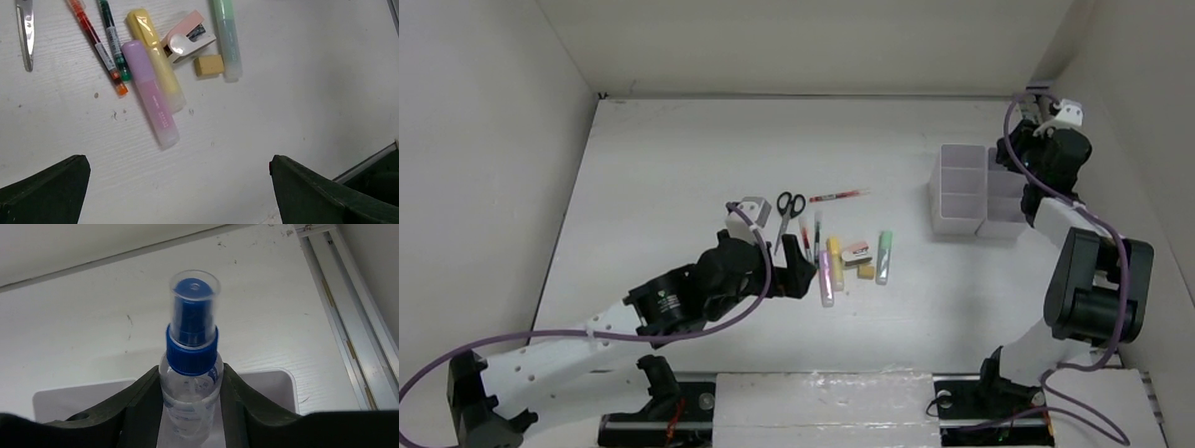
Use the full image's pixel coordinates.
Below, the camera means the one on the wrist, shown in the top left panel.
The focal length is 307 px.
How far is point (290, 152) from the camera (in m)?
0.418
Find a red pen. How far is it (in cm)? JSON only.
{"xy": [87, 30], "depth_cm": 31.0}
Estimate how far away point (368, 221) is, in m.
0.070
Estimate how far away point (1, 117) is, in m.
0.274
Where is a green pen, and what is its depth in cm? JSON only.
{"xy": [107, 18], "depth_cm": 32.0}
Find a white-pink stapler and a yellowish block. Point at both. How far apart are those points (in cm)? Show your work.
White-pink stapler: at (188, 34), depth ≈ 34.3 cm
Yellowish block: at (210, 65), depth ≈ 36.5 cm
Difference across the image ≈ 4.1 cm
Depth difference = 36.5 − 34.3 = 2.2 cm
Distance = √(difference across the image² + depth difference²) = √(4.1² + 2.2²) = 4.7 cm
